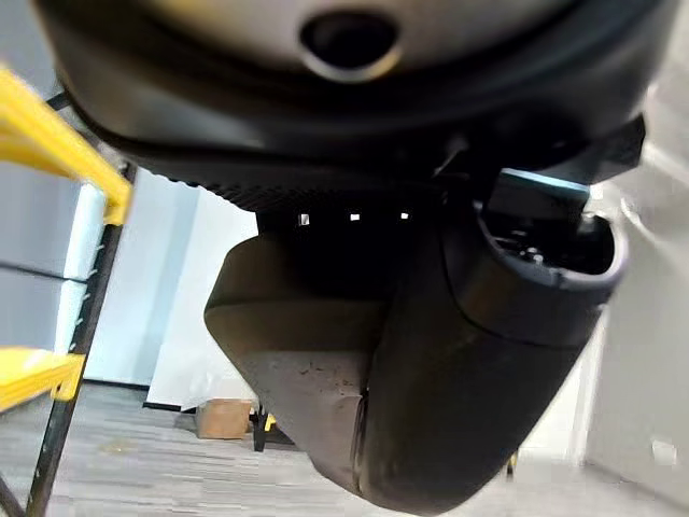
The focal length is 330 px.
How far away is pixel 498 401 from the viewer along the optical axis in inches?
3.01

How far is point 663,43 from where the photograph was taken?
0.201 feet

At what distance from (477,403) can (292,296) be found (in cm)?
6.4

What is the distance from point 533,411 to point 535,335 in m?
0.05

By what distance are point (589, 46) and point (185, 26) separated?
0.227 ft

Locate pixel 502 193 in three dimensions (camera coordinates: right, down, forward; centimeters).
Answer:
(3.3, -1.9, 7.8)

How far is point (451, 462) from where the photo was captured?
3.93 inches

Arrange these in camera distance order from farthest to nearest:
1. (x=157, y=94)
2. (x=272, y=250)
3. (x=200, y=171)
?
(x=272, y=250), (x=200, y=171), (x=157, y=94)

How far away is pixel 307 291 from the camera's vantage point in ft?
0.35

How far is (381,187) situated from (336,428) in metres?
0.09

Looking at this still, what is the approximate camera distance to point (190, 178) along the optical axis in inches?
3.65

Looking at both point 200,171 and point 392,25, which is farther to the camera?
point 200,171

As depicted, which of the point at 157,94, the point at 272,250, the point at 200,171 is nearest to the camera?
the point at 157,94

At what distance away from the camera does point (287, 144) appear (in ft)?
0.27

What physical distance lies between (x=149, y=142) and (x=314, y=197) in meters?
0.04

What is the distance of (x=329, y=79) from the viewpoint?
0.07 m

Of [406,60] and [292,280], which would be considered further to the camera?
[292,280]

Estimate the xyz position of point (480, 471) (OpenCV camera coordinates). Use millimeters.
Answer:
(36, 61, 100)

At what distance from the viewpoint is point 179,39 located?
0.04 m

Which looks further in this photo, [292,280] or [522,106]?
[292,280]

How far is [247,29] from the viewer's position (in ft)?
0.21

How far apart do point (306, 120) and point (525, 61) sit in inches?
1.85

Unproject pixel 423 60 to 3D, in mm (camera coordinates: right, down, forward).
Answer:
(12, -42, 65)
